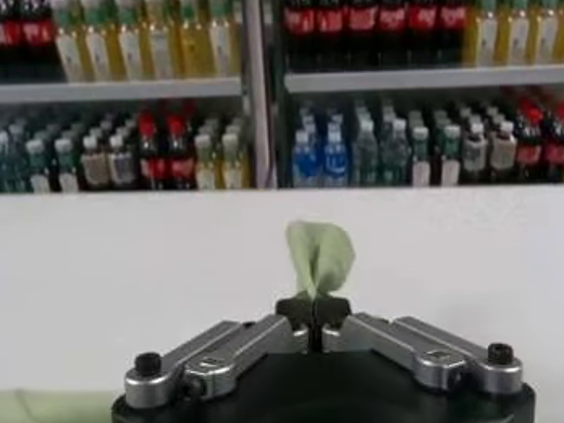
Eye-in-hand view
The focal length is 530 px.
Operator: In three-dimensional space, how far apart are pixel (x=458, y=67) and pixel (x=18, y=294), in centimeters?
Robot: It comes to 111.3 centimeters.
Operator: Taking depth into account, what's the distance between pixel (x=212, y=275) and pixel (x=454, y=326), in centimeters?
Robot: roughly 17.5 centimeters
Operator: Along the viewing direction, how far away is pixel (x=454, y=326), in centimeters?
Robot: It's 32.4 centimeters away.
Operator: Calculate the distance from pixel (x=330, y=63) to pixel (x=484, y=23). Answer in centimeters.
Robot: About 36.6 centimeters, straight-line.
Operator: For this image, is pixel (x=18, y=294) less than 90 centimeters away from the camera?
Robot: Yes.
